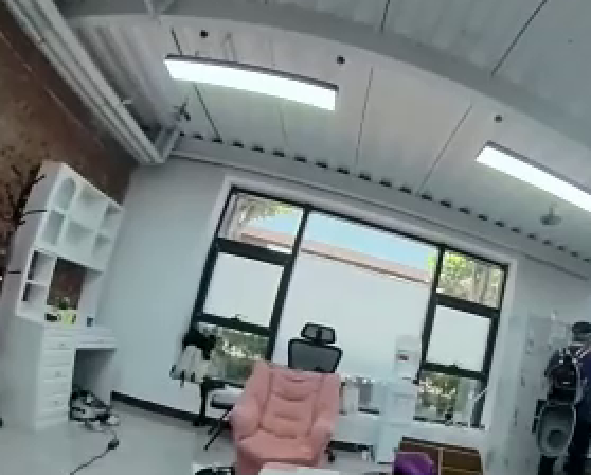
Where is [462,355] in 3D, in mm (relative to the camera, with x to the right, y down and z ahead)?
(1935, 1377, 3280)

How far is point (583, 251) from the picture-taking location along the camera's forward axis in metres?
2.94

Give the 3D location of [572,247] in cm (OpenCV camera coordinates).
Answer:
(330.8, -9.1, 298.2)

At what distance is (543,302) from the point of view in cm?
308.0

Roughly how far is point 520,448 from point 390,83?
3615 mm

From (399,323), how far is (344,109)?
234.3 cm

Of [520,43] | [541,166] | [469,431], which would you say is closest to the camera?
[520,43]

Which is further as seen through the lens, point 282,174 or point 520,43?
point 282,174

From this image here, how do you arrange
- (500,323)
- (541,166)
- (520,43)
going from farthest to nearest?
1. (500,323)
2. (541,166)
3. (520,43)

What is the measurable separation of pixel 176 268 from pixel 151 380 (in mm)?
1181

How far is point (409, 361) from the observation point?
284.1cm

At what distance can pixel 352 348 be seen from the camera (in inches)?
138.10

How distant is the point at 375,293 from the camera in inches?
144.66

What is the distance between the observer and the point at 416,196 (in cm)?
354.5

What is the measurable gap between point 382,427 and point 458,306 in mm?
1778

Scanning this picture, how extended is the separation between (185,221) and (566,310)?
4732 mm

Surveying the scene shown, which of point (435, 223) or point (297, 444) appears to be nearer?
point (297, 444)

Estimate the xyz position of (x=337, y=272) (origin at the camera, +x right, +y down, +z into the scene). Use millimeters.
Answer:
(476, 398, 3799)

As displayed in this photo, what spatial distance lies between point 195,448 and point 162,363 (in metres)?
1.09

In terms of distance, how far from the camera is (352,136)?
3.02 meters

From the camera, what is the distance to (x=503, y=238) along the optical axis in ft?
10.82

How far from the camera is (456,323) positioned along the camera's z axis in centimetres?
342.0

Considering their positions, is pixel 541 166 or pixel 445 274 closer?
pixel 541 166
